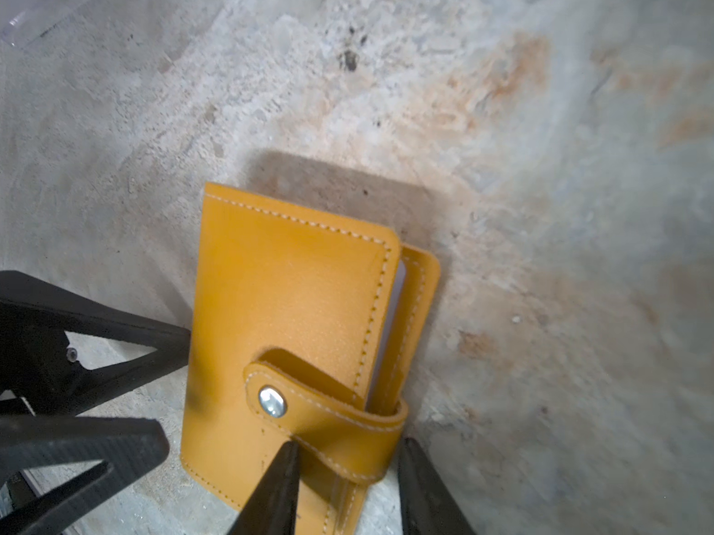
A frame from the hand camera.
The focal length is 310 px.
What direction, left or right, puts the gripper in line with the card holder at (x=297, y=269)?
Should be left.

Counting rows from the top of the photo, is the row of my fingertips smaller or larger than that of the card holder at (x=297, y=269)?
The row number is larger for the fingertips.

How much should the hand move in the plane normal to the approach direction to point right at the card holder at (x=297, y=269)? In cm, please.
The gripper should go 1.2 centimetres left and 5.2 centimetres up.

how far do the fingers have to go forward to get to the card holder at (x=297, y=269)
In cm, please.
The card holder at (x=297, y=269): 1.6 centimetres.

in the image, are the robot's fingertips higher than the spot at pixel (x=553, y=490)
Yes.

